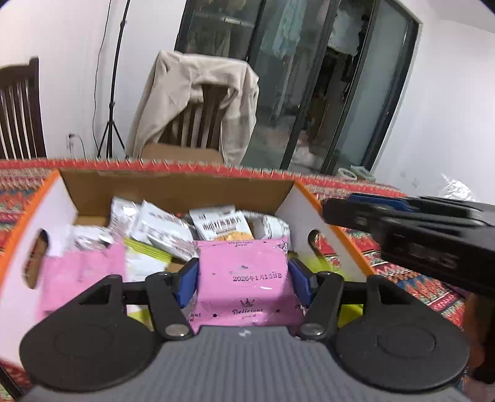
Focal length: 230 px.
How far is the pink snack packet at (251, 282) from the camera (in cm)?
13.0
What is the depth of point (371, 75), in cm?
176.3
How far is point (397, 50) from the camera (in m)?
1.625
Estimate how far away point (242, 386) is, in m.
0.039
